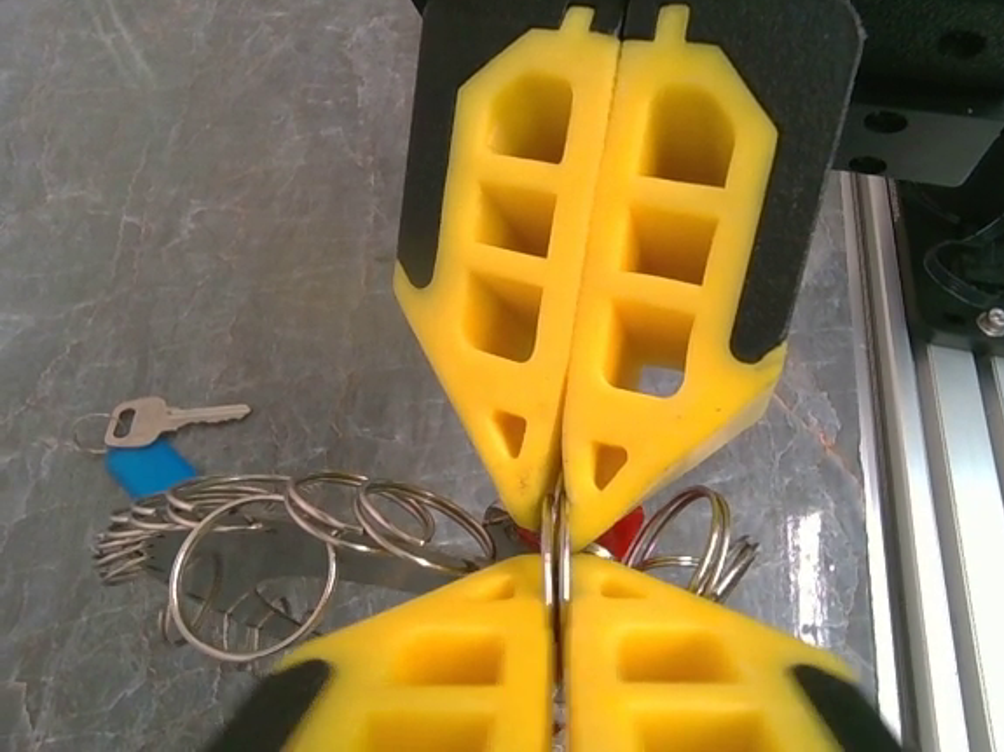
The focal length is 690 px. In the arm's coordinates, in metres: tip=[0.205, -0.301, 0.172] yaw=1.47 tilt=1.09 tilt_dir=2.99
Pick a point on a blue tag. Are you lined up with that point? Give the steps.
Blue tag: at (145, 471)
Where the gripper would land if it went straight down: (558, 588)
Offset right in the picture ≈ -0.147 m
Offset up in the picture ≈ 0.087 m
Picture right, in the arm's axes = (cos(yaw), sin(yaw)) = (cos(1.47), sin(1.47)) = (0.101, 0.995)
Picture up, in the arm's axes = (-sin(yaw), cos(yaw)) = (-0.995, 0.101)
Move = offset right × picture right + offset up × picture up = -0.147 × (0.101, 0.995) + 0.087 × (-0.995, 0.101) = (-0.101, -0.137) m
Target = tip + move = (0.205, -0.301) + (-0.101, -0.137) = (0.104, -0.438) m
Distance to move = √((-0.101)² + (-0.137)²) = 0.170 m
Lined up (within 0.02 m)? 0.170 ≥ 0.02, so no
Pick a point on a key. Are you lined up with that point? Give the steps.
Key: at (137, 421)
Where the gripper would land if it went straight down: (558, 588)
Offset right in the picture ≈ -0.160 m
Offset up in the picture ≈ 0.109 m
Picture right, in the arm's axes = (cos(yaw), sin(yaw)) = (cos(1.47), sin(1.47)) = (0.101, 0.995)
Picture up, in the arm's axes = (-sin(yaw), cos(yaw)) = (-0.995, 0.101)
Move = offset right × picture right + offset up × picture up = -0.160 × (0.101, 0.995) + 0.109 × (-0.995, 0.101) = (-0.125, -0.148) m
Target = tip + move = (0.205, -0.301) + (-0.125, -0.148) = (0.080, -0.449) m
Distance to move = √((-0.125)² + (-0.148)²) = 0.194 m
Lined up (within 0.02 m)? 0.194 ≥ 0.02, so no
